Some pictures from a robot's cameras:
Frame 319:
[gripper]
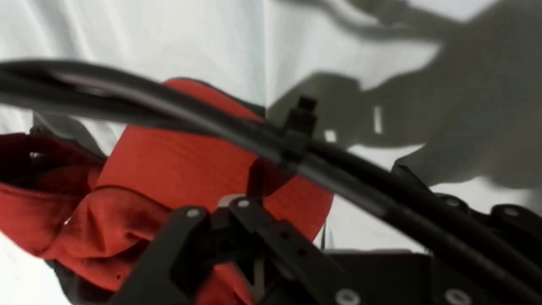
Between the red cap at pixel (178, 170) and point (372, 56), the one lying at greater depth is the red cap at pixel (178, 170).
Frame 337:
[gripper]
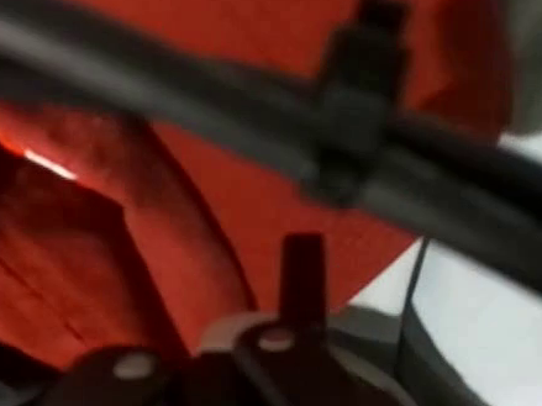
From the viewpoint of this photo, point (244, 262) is 18.1 centimetres away.
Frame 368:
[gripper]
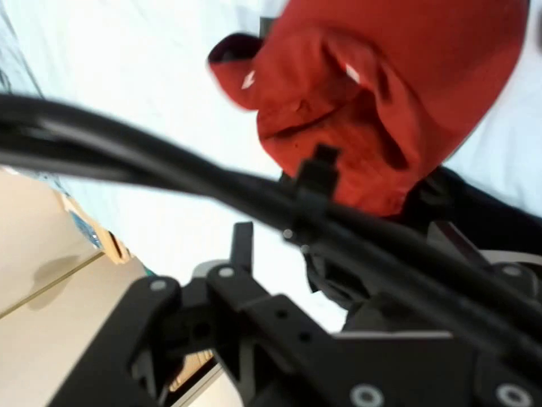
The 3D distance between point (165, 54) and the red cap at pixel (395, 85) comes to 36.5 centimetres.
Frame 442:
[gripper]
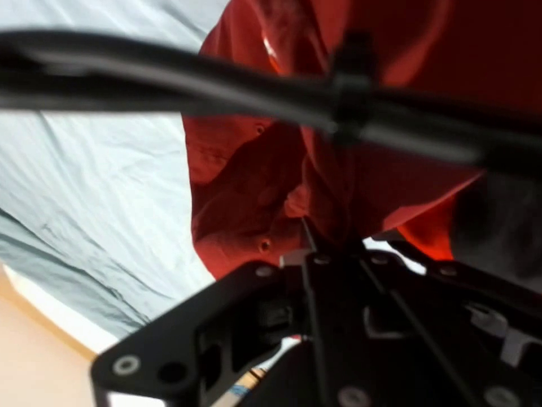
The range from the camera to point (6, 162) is 96.5 centimetres.
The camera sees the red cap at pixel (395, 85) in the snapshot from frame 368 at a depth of 19.5 centimetres.
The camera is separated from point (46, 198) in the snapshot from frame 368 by 209.3 centimetres.
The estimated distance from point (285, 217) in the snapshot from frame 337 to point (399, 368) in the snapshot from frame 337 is 9.4 centimetres.
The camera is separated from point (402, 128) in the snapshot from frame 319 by 15.5 centimetres.
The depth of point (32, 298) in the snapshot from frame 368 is 240.9 centimetres.
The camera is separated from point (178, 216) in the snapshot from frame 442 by 74.5 centimetres.
